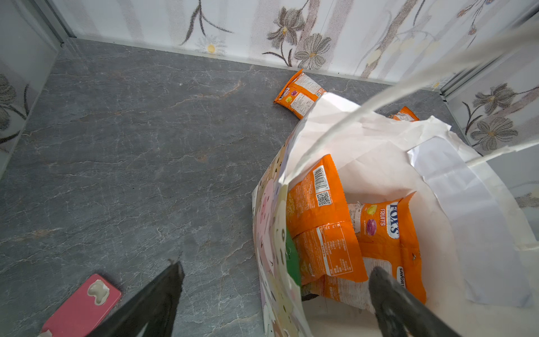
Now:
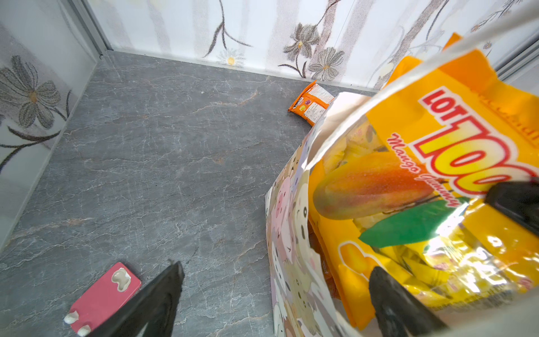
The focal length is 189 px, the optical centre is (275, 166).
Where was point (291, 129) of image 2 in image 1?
[278, 122]
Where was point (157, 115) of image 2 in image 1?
[130, 111]
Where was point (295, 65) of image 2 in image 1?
[280, 53]
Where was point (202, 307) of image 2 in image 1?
[189, 313]
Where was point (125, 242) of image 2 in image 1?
[101, 252]
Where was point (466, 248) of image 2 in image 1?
moved
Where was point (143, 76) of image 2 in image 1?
[112, 67]
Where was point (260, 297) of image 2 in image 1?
[249, 298]
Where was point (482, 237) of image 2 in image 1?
moved
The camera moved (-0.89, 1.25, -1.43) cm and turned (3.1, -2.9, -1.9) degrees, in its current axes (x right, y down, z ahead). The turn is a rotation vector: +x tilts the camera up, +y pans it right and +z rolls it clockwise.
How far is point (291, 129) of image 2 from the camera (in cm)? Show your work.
In image 1: (278, 122)
Lens distortion: small
Without the rotation = (278, 122) rotated by (-3.1, 2.9, 1.9) degrees = (289, 133)
Shift in y = 133 - 129 = 4 px, too small to triangulate
Estimated depth: about 47.3 cm
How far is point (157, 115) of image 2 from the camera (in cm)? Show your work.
In image 1: (130, 111)
Lens distortion: small
Without the rotation = (130, 111) rotated by (-3.1, 2.9, 1.9) degrees = (148, 119)
Shift in x = 148 - 157 = -9 px, too small to triangulate
Estimated depth: about 40.5 cm
